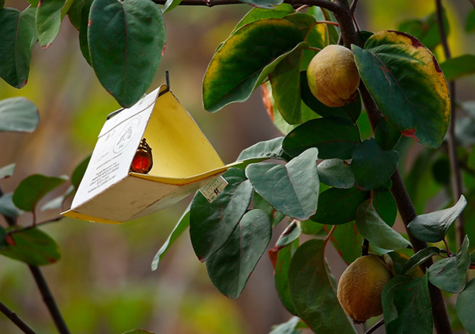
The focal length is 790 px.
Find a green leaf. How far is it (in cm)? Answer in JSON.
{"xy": [406, 85], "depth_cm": 87.3}
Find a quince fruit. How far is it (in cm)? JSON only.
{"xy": [363, 288], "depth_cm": 89.9}
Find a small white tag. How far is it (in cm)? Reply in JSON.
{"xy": [214, 189], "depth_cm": 88.0}
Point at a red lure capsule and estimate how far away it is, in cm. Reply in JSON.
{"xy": [142, 158], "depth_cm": 93.4}
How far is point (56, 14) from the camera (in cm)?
84.4
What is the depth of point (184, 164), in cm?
97.8
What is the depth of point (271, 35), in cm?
92.2
